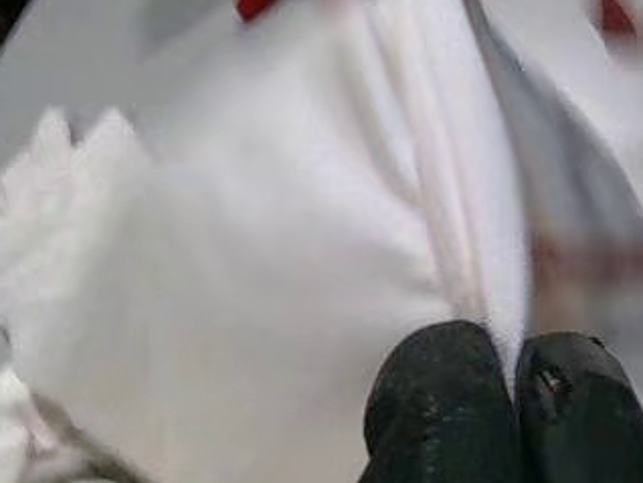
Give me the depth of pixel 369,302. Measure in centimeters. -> 12.2cm
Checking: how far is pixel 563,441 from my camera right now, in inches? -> 2.6in
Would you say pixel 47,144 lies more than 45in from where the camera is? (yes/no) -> no
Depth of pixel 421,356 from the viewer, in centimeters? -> 8.2cm
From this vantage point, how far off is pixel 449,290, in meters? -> 0.104m
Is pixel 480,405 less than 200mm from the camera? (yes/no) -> yes
